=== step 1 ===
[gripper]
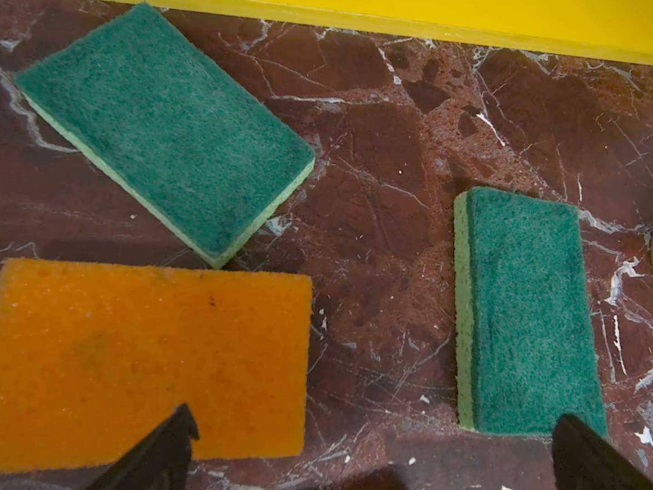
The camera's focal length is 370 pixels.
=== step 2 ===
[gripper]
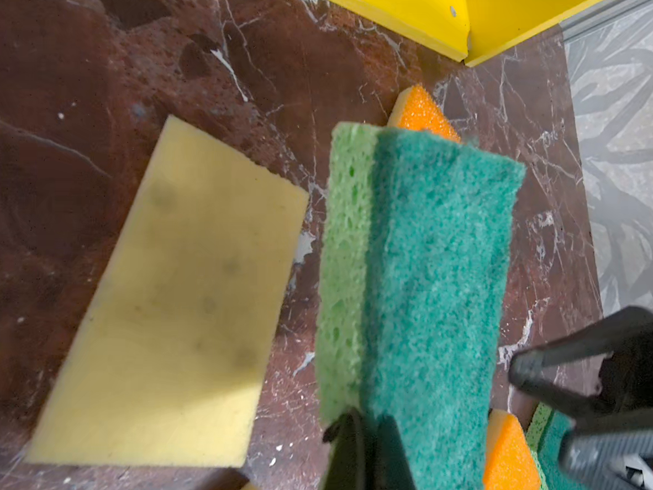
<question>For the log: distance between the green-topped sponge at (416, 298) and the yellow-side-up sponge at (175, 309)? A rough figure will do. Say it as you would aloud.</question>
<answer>ninety-eight millimetres</answer>
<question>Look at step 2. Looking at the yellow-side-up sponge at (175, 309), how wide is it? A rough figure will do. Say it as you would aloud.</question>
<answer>seventy-one millimetres</answer>
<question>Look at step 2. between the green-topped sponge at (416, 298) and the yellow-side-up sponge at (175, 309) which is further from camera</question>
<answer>the yellow-side-up sponge</answer>
